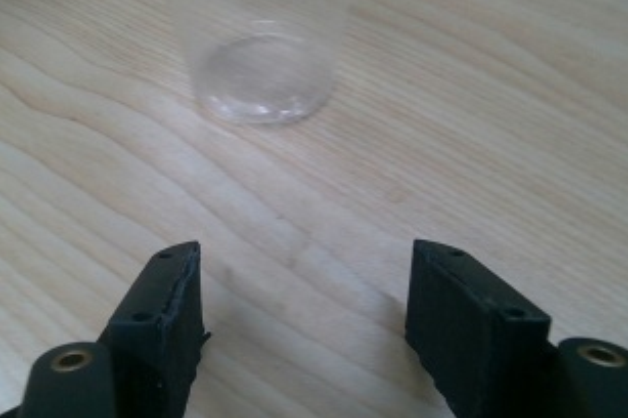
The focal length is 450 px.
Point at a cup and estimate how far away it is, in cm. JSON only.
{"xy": [260, 42], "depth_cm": 12.3}
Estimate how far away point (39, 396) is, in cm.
5.6
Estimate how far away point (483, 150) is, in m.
0.14
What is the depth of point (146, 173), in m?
0.14
